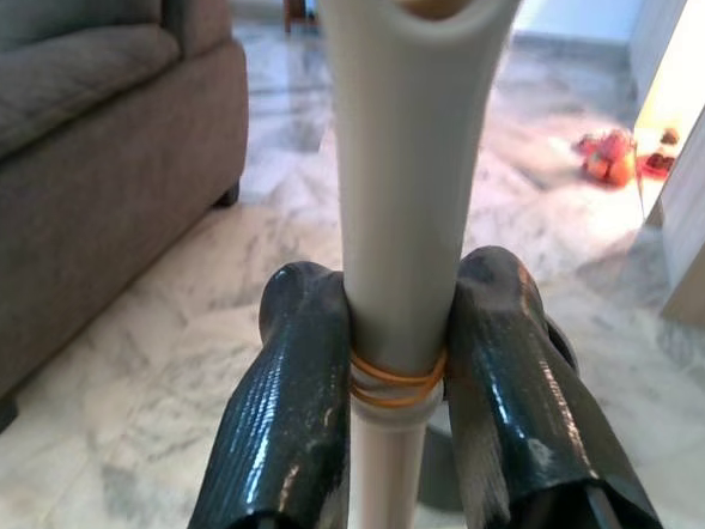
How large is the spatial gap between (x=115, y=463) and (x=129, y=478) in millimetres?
41

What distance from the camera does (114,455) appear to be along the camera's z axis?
0.841 m

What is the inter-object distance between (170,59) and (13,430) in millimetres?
742

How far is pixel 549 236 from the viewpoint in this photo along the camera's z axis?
129.7 cm

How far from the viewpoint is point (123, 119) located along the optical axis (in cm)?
87.8

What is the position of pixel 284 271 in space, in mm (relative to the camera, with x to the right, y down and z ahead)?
(-14, 1, 99)

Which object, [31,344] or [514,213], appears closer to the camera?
[31,344]

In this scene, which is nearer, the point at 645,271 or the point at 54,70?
the point at 54,70

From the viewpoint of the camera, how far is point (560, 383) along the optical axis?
0.063 meters

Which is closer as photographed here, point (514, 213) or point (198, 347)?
point (198, 347)

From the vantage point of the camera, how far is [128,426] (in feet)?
2.878

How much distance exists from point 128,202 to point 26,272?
208mm

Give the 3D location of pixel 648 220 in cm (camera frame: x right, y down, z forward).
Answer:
(82.5, -12.2, 133.9)

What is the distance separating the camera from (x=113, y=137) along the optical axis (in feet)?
2.844

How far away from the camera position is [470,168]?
7.0cm

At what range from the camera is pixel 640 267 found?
1.201 meters

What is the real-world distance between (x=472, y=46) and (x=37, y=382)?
1.104m
